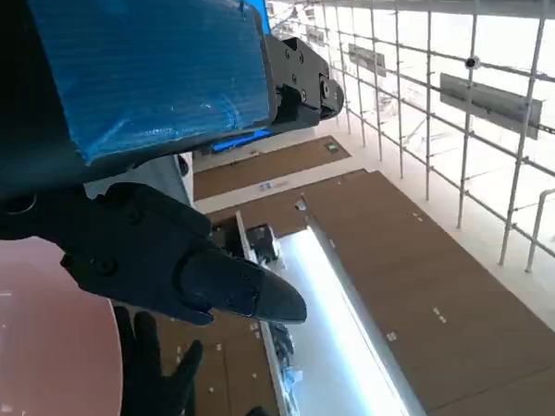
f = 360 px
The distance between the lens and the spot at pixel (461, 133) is 333.7cm.
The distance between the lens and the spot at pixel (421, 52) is 344.6cm.
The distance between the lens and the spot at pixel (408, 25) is 353.7cm.
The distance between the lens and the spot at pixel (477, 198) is 331.9cm.
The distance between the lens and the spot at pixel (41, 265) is 31.2cm.
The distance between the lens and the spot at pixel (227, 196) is 416.7cm.
